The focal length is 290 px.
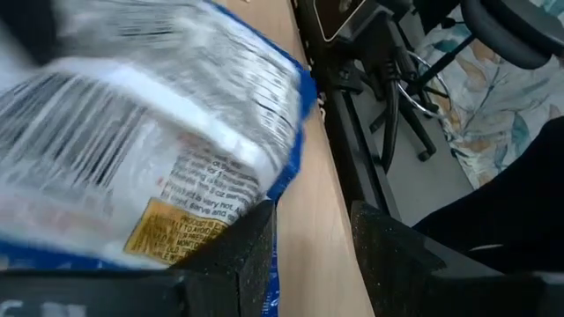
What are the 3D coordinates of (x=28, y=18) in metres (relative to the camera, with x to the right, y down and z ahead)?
(-0.084, -0.047, 0.093)

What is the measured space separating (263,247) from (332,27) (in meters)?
0.143

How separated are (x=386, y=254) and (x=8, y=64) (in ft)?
0.402

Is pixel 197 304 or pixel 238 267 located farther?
pixel 238 267

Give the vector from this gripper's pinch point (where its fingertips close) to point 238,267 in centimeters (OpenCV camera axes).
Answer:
(-2.0, 0.3, -5.0)

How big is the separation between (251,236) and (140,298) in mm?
40

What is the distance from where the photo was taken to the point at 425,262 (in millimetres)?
61

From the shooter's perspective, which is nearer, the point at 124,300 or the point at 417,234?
the point at 124,300

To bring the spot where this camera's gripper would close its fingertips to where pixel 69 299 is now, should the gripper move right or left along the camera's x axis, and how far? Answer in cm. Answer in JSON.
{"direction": "left", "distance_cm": 3.8}

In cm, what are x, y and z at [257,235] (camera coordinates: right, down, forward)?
(-0.7, 2.0, 7.6)

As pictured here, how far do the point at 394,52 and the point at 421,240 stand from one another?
12.1 centimetres

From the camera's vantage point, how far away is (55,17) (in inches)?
3.82

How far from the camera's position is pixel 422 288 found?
0.195ft

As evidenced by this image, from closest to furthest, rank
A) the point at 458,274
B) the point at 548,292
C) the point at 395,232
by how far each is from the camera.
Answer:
the point at 548,292, the point at 458,274, the point at 395,232

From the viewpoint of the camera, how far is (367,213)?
0.300ft

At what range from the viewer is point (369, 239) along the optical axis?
0.281 feet

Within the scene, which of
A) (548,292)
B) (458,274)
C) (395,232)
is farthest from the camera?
(395,232)

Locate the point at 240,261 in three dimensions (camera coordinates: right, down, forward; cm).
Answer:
(-1.0, 2.2, 6.2)

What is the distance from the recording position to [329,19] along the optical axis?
0.176m

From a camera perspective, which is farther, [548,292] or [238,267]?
[238,267]

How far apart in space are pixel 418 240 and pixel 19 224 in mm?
103

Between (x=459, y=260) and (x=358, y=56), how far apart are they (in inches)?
5.41

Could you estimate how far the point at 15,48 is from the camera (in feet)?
0.287

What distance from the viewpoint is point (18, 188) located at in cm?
7.5

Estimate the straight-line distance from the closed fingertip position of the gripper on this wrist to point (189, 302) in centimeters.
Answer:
7.6

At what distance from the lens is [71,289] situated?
3.6 centimetres
